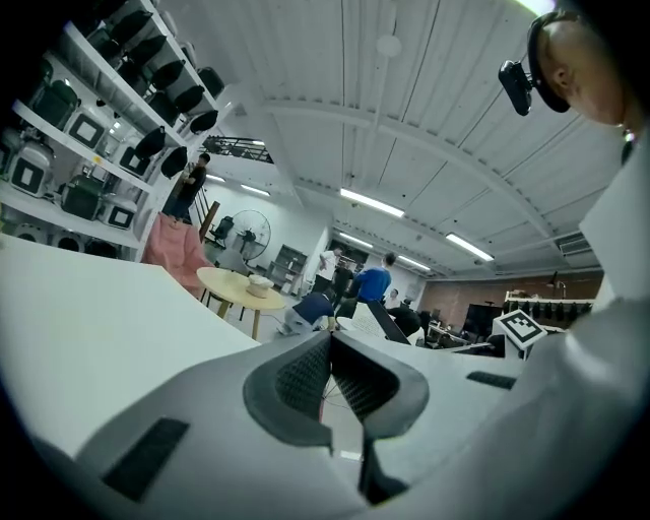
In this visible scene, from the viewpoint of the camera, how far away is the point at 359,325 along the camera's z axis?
4.347 feet

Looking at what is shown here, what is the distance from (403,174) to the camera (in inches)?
82.27

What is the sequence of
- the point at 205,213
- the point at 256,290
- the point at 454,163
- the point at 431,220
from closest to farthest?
the point at 256,290 → the point at 454,163 → the point at 431,220 → the point at 205,213

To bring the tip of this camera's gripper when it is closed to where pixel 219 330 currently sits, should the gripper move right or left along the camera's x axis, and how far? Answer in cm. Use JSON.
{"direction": "left", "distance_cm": 28.5}

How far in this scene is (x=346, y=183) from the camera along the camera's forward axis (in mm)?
2984

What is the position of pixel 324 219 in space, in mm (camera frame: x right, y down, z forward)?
(-86, -1049, 4265)

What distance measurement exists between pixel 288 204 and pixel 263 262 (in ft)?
6.076

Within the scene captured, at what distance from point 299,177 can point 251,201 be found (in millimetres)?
1935

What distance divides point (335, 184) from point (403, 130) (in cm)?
199.7

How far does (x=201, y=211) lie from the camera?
368.9 centimetres

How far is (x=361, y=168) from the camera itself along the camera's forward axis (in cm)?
239.1

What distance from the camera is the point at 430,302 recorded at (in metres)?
4.798

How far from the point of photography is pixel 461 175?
1527mm

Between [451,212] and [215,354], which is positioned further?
[451,212]

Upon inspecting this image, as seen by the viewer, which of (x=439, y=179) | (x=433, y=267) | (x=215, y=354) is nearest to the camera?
(x=215, y=354)

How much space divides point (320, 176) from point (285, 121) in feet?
4.485

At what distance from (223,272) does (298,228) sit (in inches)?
135.43

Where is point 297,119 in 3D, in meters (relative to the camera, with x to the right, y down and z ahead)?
(-0.454, -2.055, 1.807)

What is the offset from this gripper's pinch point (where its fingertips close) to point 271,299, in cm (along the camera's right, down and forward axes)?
(-36.3, 21.6, 81.3)

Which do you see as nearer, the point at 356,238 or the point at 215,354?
the point at 215,354

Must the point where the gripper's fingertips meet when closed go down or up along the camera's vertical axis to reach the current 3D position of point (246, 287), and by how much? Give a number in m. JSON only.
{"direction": "down", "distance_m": 0.145}

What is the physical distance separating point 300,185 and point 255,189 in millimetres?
1833

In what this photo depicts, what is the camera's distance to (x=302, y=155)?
2.644 metres

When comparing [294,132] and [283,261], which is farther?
[283,261]

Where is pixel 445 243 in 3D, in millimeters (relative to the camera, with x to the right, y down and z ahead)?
(2728, -314, 3034)

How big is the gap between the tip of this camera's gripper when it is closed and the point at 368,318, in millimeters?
1367

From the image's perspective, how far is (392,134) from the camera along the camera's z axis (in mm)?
1369
